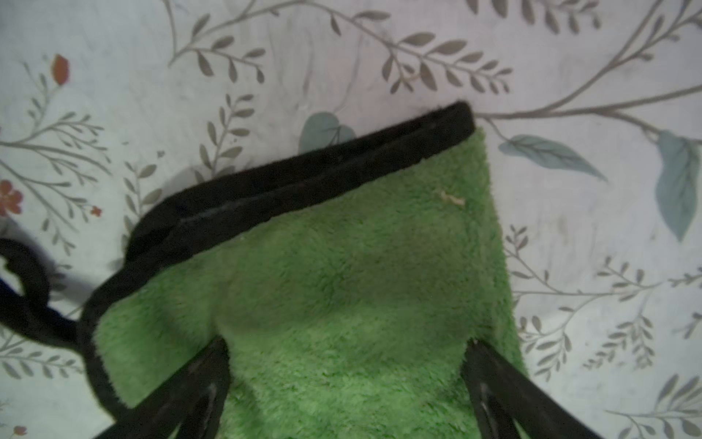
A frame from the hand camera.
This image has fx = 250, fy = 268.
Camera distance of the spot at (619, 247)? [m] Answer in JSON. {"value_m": 0.093}
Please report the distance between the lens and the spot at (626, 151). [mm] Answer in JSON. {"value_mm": 85}
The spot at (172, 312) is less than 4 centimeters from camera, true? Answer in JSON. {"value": false}
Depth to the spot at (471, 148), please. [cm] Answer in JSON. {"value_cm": 8.2}
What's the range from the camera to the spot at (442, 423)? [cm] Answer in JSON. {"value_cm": 10.2}
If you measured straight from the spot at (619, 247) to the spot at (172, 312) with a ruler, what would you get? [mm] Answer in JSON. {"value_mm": 170}
